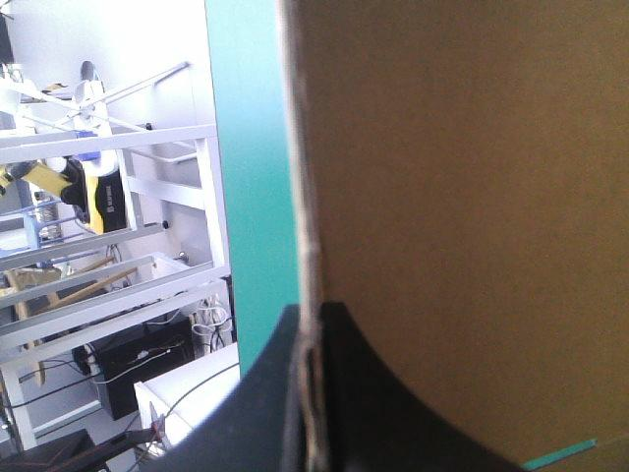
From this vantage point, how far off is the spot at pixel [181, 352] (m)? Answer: The spot at pixel [181, 352] appears at a camera distance of 2.35 meters.
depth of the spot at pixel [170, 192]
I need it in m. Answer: The camera is separated from the spot at pixel [170, 192] by 2.43 meters.
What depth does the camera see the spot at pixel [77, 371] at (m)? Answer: The range from the camera to the spot at pixel [77, 371] is 2.36 meters.
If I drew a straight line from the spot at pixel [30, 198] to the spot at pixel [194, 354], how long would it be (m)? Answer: The distance of the spot at pixel [30, 198] from the spot at pixel [194, 354] is about 2.28 meters.
